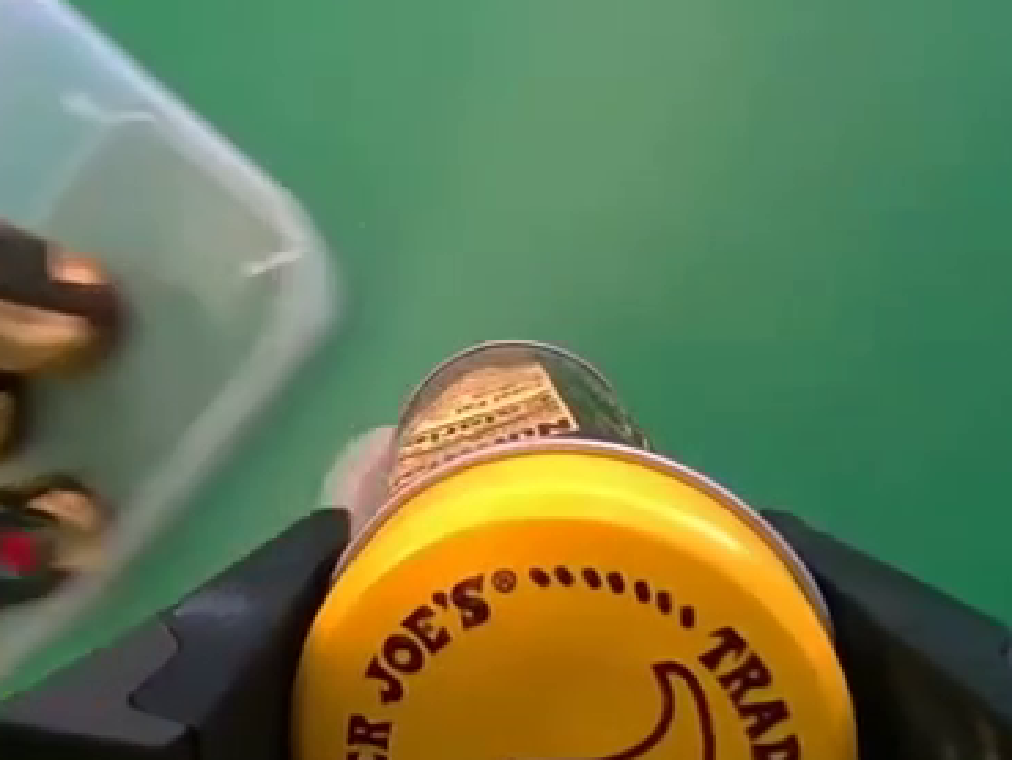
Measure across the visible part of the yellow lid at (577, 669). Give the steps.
Real span: about 4.4 cm
Edge pixels: (300, 669), (840, 669)
Apparent span = 840 - 300 = 540 px
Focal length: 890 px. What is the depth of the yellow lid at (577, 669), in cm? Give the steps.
Depth = focal length * real span / apparent span = 890 * 4.4 / 540 = 7.3 cm
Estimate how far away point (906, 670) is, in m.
0.069
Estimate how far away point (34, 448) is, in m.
0.352
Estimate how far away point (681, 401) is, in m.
0.325
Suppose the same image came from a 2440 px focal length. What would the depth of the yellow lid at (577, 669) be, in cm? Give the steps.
Depth = focal length * real span / apparent span = 2440 * 4.4 / 540 = 19.9 cm
